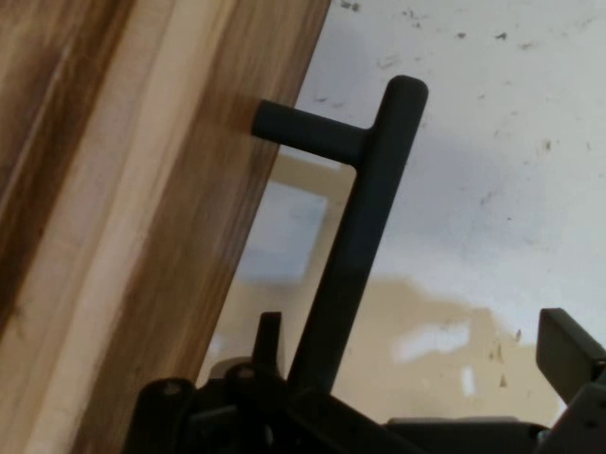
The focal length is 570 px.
Looking at the spot at (x=240, y=232) and the handle at (x=368, y=217), the camera sits closer to the handle at (x=368, y=217).
Looking at the spot at (x=328, y=371) and the spot at (x=428, y=80), the camera sits closer to the spot at (x=328, y=371).
Looking at the spot at (x=398, y=319) and the spot at (x=106, y=72), the camera sits closer to the spot at (x=106, y=72).
The distance from the camera to the spot at (x=237, y=253) is 24.7 cm.
The handle at (x=368, y=217) lies at a distance from the spot at (x=240, y=232) of about 7.1 cm.
